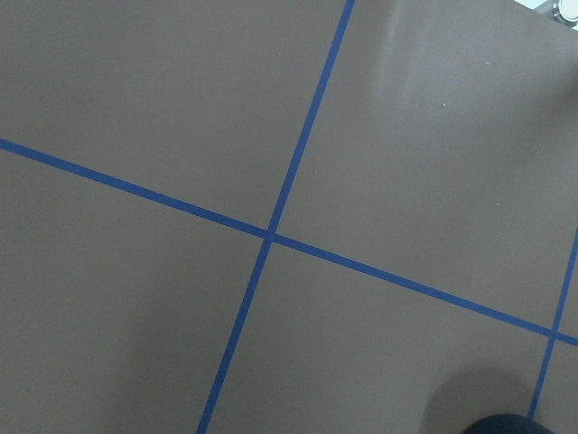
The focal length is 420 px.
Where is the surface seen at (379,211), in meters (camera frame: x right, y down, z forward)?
(0.110, -0.009, 0.506)

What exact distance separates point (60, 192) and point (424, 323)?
44.1cm

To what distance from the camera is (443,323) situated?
0.52 m

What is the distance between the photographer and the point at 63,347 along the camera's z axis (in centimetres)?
43.4

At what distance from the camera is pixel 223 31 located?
46.4 centimetres

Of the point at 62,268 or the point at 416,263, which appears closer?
the point at 62,268

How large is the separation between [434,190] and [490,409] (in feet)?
0.94

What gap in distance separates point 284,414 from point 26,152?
15.61 inches

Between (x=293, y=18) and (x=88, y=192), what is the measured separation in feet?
0.98

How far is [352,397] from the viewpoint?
49.5 cm

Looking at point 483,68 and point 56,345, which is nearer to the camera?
point 56,345

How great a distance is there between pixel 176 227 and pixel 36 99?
192mm

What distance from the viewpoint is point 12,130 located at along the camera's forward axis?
1.397ft

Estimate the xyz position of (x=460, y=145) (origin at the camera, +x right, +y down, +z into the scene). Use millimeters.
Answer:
(216, -93, 529)

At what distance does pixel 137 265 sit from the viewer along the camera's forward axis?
0.45m

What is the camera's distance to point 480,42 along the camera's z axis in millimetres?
535

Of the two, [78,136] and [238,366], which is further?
[238,366]

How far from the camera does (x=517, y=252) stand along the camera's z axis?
21.40 inches

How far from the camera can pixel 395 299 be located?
0.51m

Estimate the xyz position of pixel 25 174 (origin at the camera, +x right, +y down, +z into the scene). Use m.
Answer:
(-0.270, -0.045, 0.429)

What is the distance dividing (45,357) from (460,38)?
1.983 ft
